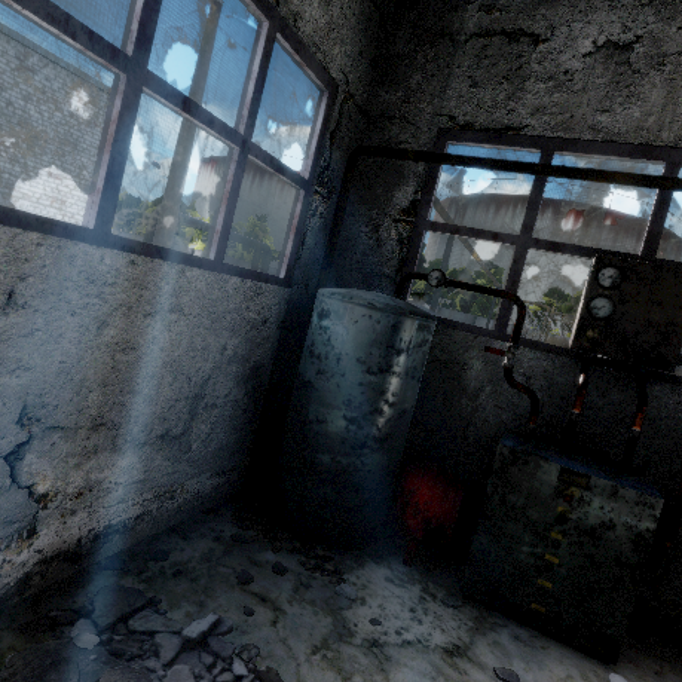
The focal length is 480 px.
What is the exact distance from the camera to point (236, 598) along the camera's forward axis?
411 cm

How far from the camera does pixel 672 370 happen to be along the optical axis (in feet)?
15.6

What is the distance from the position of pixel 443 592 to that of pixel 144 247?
4374 millimetres

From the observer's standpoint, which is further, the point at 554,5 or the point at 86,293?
the point at 554,5

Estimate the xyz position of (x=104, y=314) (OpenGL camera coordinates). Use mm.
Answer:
(-1733, 210, -3461)

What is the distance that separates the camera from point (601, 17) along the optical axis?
17.5ft

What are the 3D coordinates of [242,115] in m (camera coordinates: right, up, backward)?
(-0.91, 2.12, -4.31)

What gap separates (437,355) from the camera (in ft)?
20.0

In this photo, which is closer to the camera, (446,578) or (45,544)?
(45,544)

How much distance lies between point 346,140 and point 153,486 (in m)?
4.64

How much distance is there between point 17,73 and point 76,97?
323 cm

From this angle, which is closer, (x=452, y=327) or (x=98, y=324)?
(x=98, y=324)

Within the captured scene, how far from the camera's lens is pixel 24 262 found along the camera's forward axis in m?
2.84

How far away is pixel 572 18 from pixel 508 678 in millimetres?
6821

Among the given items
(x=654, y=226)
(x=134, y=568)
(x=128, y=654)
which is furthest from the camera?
(x=654, y=226)

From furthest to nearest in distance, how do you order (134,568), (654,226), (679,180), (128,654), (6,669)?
1. (654,226)
2. (679,180)
3. (134,568)
4. (128,654)
5. (6,669)

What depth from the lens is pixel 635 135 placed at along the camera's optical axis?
17.1ft

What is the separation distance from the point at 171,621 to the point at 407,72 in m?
6.64

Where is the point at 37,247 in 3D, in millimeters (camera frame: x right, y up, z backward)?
(-1868, 588, -2882)

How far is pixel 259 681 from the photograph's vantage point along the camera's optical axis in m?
3.34

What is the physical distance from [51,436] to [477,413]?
4.50 meters

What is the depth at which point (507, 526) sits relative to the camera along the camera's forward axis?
4.80 m

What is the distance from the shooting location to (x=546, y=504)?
4.66 metres
